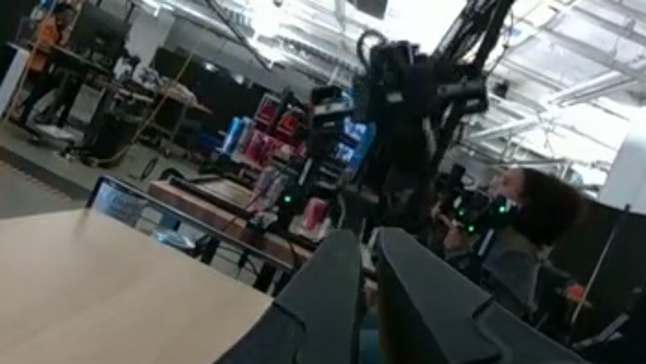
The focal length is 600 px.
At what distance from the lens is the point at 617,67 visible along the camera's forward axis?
5.015m

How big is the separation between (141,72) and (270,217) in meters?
4.036

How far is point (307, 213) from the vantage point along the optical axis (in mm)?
2185

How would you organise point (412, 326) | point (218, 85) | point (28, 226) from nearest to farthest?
point (412, 326) → point (28, 226) → point (218, 85)

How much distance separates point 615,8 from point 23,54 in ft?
14.449

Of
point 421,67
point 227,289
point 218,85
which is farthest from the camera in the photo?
point 218,85

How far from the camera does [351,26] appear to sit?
566.2 cm

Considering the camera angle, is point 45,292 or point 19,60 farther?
point 19,60

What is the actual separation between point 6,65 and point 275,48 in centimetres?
241.2

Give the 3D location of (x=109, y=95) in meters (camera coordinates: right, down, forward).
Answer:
(-2.015, -0.820, 5.565)

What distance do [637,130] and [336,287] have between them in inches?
230.18

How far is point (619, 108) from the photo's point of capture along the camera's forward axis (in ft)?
17.550

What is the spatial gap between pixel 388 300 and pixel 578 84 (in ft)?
19.272

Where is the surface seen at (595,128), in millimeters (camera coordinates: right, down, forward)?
(2441, -484, 5404)

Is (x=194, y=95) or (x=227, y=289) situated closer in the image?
(x=227, y=289)

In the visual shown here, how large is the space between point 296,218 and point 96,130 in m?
4.078

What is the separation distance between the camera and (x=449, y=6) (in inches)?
206.67

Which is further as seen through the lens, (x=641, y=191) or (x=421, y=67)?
(x=641, y=191)

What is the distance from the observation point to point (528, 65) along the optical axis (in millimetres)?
5425

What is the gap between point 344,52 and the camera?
568.9 cm

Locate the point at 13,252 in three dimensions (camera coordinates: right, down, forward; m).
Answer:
(-0.199, 0.045, 0.381)

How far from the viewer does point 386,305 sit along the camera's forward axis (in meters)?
0.089

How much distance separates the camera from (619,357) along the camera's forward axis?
2.469 feet
